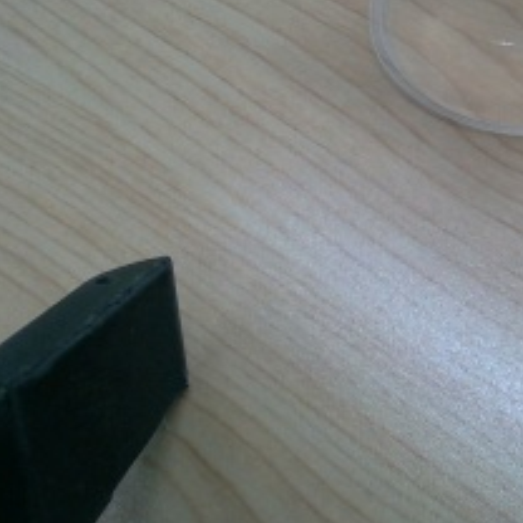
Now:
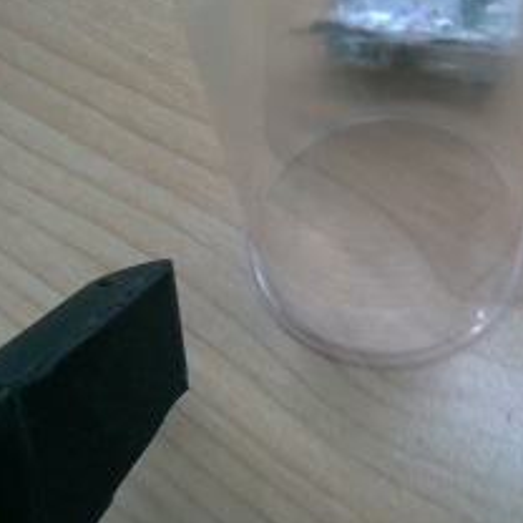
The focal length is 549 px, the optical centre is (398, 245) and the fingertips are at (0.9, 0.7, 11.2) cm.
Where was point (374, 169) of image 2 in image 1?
out of view
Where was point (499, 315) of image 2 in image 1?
out of view
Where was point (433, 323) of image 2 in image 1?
out of view
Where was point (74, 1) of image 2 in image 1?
out of view
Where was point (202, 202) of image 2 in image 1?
out of view
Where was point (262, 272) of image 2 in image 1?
[388, 49]
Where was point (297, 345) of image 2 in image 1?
[421, 111]
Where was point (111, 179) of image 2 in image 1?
out of view
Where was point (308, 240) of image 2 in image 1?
[430, 28]
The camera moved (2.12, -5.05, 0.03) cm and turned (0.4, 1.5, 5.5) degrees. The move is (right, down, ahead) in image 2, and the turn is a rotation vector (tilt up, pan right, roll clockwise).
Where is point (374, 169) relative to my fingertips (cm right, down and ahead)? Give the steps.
In image 1: out of view, so can't triangulate
Estimated depth ≈ 14.1 cm
Right of the camera = (x − centre x) × depth ÷ focal length = (374 − 398) × 14.1 ÷ 549 = -0.6 cm
Down from the camera = (y − centre y) × depth ÷ focal length = (169 − 245) × 14.1 ÷ 549 = -2.0 cm
From the fingertips = (right, down, depth) − fingertips = (-0.6, -2.0, 14.1) − (0.9, 0.7, 11.2) = (-1.5, -2.7, 2.9) cm
Between the fingers? no
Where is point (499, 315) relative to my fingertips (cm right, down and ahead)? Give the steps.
In image 1: out of view, so can't triangulate
Estimated depth ≈ 12.2 cm
Right of the camera = (x − centre x) × depth ÷ focal length = (499 − 398) × 12.2 ÷ 549 = 2.2 cm
Down from the camera = (y − centre y) × depth ÷ focal length = (315 − 245) × 12.2 ÷ 549 = 1.6 cm
From the fingertips = (right, down, depth) − fingertips = (2.2, 1.6, 12.2) − (0.9, 0.7, 11.2) = (1.3, 0.9, 1.0) cm
Between the fingers? maybe
